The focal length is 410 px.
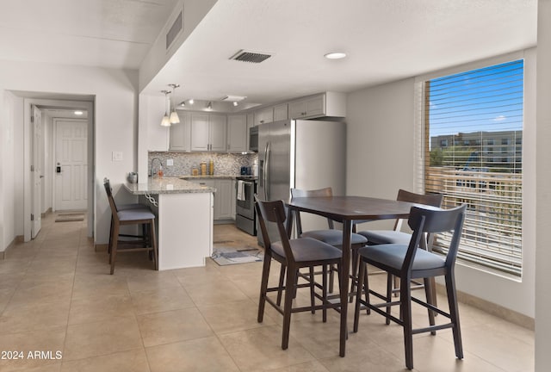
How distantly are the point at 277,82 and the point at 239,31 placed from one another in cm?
178

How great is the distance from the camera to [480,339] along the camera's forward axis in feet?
9.11

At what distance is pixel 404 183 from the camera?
4289 millimetres

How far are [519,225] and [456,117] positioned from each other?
42.8 inches

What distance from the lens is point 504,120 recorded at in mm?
3238

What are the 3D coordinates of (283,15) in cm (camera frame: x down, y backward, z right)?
(-102, -246, 5)

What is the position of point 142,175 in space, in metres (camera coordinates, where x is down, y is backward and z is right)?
(-0.14, -5.40, -1.75)

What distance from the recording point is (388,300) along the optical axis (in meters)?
2.95

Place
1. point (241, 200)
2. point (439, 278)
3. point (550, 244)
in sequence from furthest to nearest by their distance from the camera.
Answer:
1. point (241, 200)
2. point (439, 278)
3. point (550, 244)

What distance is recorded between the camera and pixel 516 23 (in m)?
2.54

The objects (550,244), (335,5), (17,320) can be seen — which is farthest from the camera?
(17,320)

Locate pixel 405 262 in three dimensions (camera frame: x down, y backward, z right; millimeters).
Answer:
(436, -2357, 742)

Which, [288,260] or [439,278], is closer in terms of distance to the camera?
[288,260]

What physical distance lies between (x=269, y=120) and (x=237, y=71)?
2610 millimetres

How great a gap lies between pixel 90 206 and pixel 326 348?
457cm

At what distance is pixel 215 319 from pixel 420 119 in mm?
2705

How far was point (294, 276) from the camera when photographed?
253cm

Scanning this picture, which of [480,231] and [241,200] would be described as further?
[241,200]

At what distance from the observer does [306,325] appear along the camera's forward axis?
9.70 ft

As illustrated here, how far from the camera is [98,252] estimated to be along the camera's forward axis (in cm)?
525

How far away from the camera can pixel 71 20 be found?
347 cm

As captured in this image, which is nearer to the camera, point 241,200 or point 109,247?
point 109,247

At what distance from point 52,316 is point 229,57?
2.45 m
